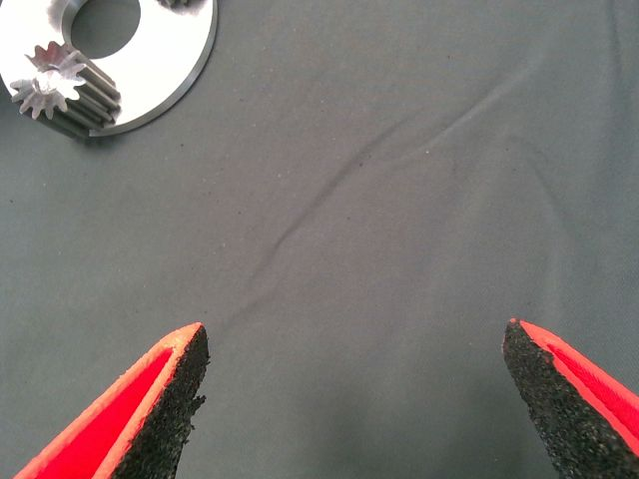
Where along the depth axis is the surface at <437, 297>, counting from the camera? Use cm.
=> 18.9
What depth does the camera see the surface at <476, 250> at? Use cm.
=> 19.1
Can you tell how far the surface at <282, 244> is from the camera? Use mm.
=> 200
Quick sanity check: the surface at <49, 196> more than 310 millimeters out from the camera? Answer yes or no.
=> No.
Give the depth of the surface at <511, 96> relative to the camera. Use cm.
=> 20.0
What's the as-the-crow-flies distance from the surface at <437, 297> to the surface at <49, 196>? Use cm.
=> 21.9
